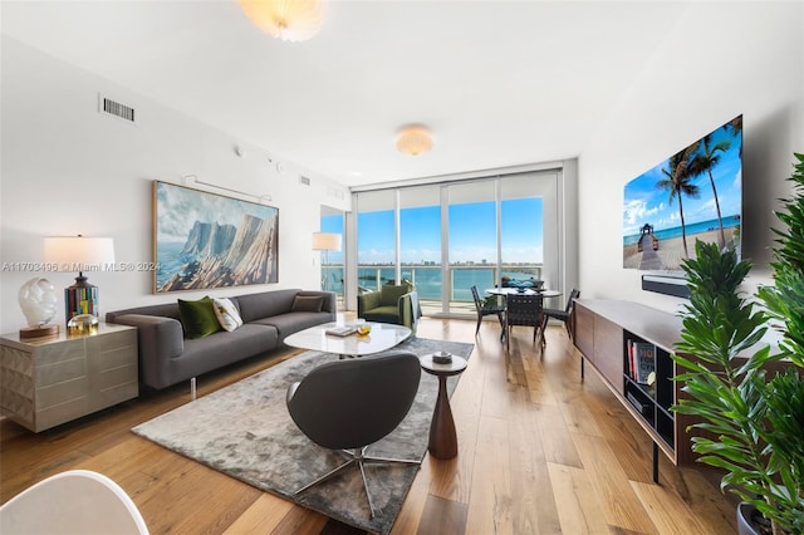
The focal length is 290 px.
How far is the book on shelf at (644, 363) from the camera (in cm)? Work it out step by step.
Edge pixels: (642, 342), (644, 384)
Physical size ≈ 25.9 cm
Size in the image = sqrt((644 - 642)^2 + (384 - 342)^2) = 42 px
Distance from the camera = focal length * physical size / size in the image = 290 * 25.9 / 42 = 178.8 cm
